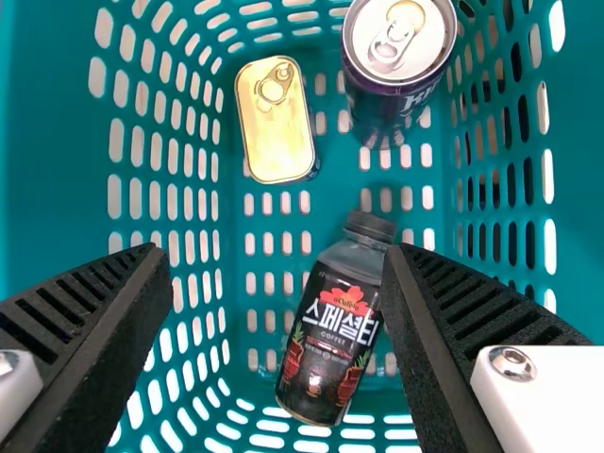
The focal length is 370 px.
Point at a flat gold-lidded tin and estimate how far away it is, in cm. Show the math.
Location: (275, 118)
Opposite edges: (262, 59), (285, 182)
Apparent size = √((285 - 262)² + (182 - 59)²) = 125 px
Real size ≈ 10.2 cm
Distance from the camera = focal length · real size / apparent size = 370 · 10.2 / 125 = 30.2 cm
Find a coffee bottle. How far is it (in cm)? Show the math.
Location: (329, 342)
Opposite edges: (305, 422), (372, 214)
Apparent size = √((372 - 305)² + (422 - 214)²) = 219 px
Real size ≈ 16.2 cm
Distance from the camera = focal length · real size / apparent size = 370 · 16.2 / 219 = 27.4 cm
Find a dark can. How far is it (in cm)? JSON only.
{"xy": [396, 57], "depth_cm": 18.1}
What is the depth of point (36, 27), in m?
0.169
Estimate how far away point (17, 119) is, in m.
0.159
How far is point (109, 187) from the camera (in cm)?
21.0
